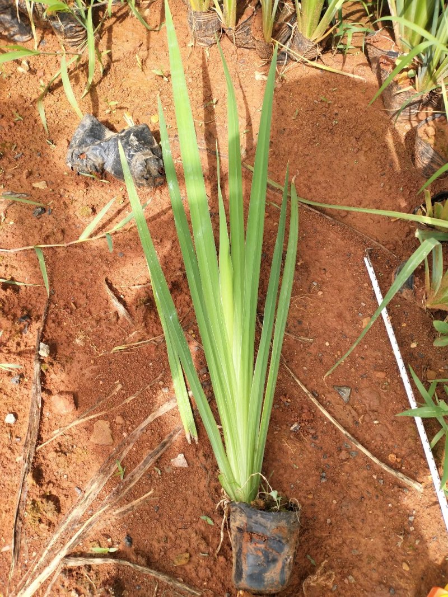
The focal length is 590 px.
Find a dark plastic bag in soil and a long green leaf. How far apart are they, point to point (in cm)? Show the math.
Dark plastic bag in soil: pixel (262, 547), depth: about 72.5 cm
Long green leaf: pixel (198, 208), depth: about 72.9 cm
Offset across the image: about 42.8 cm
Depth offset = 72.9 - 72.5 = 0.4 cm
Total distance = sqrt(offset across the image^2 + depth offset^2) = sqrt(42.8^2 + 0.4^2) = 42.8 cm
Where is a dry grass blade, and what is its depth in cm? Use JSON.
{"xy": [29, 449], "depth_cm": 81.5}
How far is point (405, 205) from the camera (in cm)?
102.4
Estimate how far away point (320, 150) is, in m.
1.056
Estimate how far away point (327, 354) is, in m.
0.902
